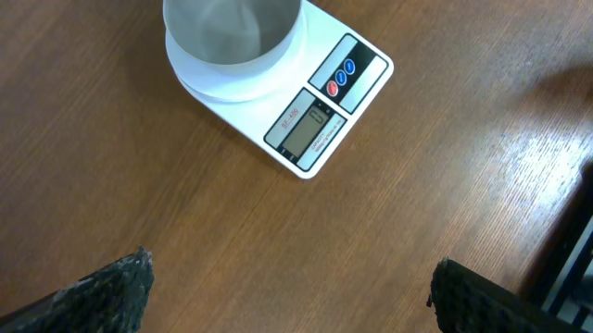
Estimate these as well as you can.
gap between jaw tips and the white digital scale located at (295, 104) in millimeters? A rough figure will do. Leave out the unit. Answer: 226
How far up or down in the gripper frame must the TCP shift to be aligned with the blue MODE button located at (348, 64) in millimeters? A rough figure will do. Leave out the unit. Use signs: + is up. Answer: 32
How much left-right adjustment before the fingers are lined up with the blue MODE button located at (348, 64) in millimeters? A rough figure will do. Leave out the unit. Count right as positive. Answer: 53
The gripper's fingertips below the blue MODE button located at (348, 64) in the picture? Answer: yes
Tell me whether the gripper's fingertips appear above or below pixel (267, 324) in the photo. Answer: above
